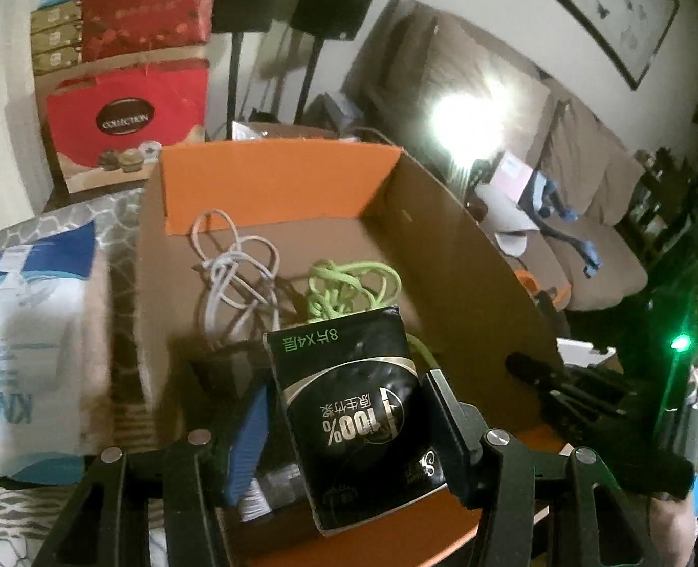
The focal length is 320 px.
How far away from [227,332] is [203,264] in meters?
0.062

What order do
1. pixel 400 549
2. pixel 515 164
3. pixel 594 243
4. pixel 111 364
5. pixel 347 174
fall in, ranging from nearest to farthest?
pixel 400 549
pixel 111 364
pixel 347 174
pixel 515 164
pixel 594 243

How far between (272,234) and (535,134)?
1.123 m

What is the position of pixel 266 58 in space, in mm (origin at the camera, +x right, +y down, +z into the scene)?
(-266, -737, 814)

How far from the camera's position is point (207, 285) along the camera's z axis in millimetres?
245

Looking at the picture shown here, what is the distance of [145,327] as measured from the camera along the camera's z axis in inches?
4.84

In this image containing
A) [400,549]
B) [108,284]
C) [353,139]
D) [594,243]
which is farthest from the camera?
[594,243]

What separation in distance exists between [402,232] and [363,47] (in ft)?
3.041

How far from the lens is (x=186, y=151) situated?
21.0cm

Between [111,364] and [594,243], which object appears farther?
[594,243]

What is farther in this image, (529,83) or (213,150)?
(529,83)

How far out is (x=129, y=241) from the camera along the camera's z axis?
0.248 metres

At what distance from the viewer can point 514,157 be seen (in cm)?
85.7

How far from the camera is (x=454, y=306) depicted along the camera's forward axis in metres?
0.289

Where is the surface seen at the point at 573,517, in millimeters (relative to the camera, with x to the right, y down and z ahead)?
(53, 54, 44)

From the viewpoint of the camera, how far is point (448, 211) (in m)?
0.284

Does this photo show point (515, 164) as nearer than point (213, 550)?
No

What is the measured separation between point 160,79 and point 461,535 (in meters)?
0.675

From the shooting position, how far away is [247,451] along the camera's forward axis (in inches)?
3.09

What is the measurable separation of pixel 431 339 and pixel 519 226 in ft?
1.935

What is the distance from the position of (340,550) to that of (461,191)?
0.531 m

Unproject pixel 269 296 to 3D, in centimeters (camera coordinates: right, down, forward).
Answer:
(-6.6, 1.0, 25.8)

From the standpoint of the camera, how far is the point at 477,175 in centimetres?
51.0
